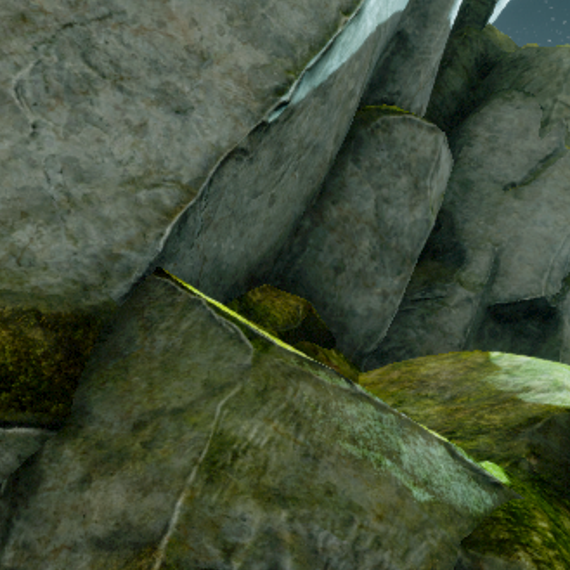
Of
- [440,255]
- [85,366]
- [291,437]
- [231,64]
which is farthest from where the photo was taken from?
[440,255]

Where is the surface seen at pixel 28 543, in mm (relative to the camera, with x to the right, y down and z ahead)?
(-1236, 1261, 2656)

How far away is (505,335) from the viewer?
8995mm

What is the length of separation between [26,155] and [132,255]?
980mm

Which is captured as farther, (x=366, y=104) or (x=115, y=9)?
(x=366, y=104)

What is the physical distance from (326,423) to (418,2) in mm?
6816

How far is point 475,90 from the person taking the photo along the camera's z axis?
11.7m

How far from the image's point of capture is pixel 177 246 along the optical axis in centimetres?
455

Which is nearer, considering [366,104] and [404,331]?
[366,104]

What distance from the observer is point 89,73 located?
178 inches

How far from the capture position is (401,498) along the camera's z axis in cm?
295

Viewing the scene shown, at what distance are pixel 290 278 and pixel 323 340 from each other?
886 mm

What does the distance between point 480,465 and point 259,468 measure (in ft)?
5.05

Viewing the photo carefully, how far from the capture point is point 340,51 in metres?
5.48

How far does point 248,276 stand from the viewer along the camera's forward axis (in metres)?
6.04

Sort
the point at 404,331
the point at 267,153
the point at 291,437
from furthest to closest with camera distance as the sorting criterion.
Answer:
1. the point at 404,331
2. the point at 267,153
3. the point at 291,437

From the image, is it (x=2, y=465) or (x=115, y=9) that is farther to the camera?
(x=115, y=9)

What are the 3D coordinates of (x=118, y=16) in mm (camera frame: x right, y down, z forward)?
(-1233, -1989, 4636)

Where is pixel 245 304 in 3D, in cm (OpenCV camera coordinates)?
(-40, 23, 596)

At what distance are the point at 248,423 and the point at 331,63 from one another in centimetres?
379

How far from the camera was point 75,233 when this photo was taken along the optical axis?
4.20 metres

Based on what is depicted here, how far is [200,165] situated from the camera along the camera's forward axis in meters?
4.60

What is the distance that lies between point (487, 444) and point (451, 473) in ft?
4.07
